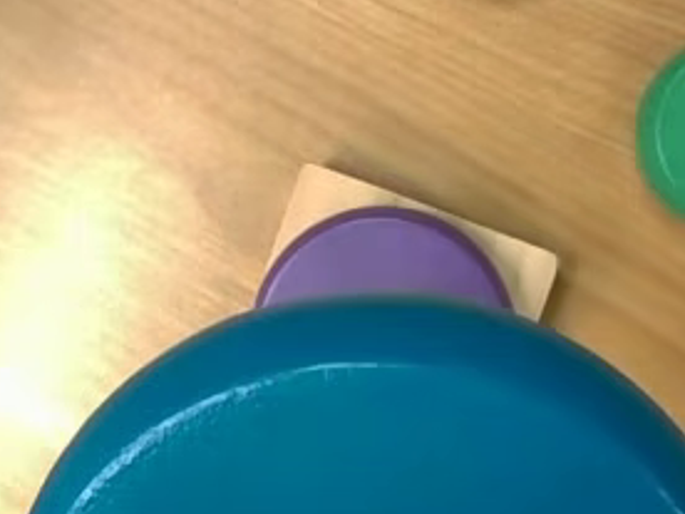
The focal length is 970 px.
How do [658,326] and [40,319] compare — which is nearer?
[658,326]

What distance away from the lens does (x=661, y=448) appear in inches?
2.91

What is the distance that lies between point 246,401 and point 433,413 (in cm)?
1.4

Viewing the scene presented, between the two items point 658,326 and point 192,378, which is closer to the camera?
point 192,378

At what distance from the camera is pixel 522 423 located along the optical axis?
7.1 centimetres

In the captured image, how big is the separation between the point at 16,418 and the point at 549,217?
0.624 feet

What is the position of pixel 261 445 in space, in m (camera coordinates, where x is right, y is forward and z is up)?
(-0.006, 0.073, -0.014)

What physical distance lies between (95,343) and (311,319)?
26.1 cm

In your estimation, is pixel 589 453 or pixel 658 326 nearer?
pixel 589 453

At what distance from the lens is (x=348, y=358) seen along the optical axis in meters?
0.072

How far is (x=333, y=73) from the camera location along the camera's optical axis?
314 mm

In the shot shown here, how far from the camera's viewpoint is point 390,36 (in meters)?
0.312

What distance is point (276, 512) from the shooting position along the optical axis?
7.4cm

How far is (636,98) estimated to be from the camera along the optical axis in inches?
11.98

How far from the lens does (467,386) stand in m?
0.071

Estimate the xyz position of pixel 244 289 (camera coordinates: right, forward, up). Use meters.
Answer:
(-0.032, 0.319, -0.011)
